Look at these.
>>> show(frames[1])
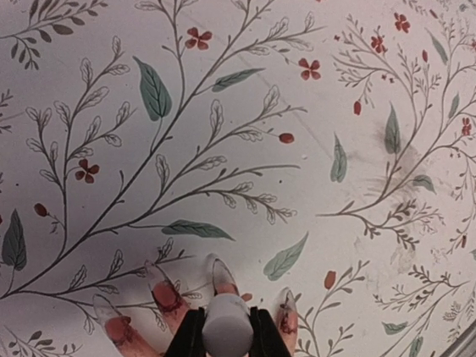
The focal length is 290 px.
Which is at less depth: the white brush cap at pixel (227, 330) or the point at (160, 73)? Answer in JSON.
{"value": "white brush cap at pixel (227, 330)"}
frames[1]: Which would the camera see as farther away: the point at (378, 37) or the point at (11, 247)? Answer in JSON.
{"value": "point at (378, 37)"}
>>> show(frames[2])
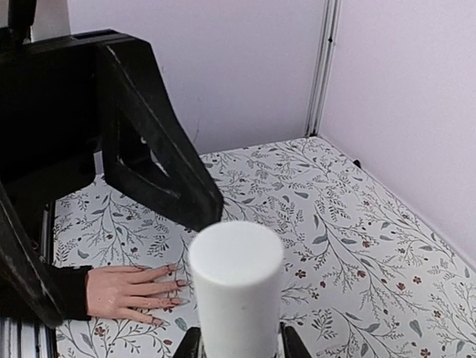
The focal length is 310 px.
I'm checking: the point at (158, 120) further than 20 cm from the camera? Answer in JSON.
{"value": false}
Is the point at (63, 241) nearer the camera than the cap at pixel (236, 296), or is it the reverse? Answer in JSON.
{"value": "cap at pixel (236, 296)"}
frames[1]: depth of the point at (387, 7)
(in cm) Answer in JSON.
{"value_cm": 16.0}
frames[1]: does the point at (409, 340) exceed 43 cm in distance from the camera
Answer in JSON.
{"value": false}
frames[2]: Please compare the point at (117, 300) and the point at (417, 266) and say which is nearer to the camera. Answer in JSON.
{"value": "point at (117, 300)"}
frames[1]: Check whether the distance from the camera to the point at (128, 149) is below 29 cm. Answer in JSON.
{"value": true}
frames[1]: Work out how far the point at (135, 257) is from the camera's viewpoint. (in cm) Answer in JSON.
{"value_cm": 13.3}
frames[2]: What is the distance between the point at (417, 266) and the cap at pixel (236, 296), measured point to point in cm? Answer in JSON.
{"value_cm": 56.2}
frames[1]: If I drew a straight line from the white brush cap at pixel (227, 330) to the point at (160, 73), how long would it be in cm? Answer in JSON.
{"value_cm": 11.7}
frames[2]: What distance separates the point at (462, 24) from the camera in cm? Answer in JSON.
{"value_cm": 42.8}
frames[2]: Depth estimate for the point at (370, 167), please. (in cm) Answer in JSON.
{"value_cm": 74.4}
